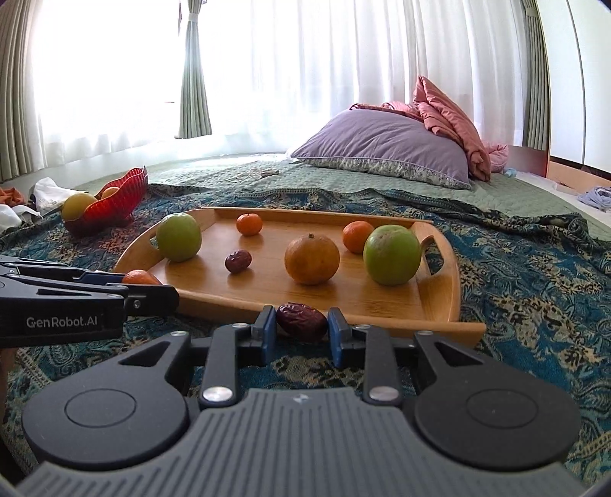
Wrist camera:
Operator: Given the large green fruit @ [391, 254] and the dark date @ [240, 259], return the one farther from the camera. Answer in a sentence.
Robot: It would be the dark date.
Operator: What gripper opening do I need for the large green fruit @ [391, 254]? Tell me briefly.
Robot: About 55 millimeters.
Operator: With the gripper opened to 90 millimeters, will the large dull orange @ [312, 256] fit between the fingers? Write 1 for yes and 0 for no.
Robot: 1
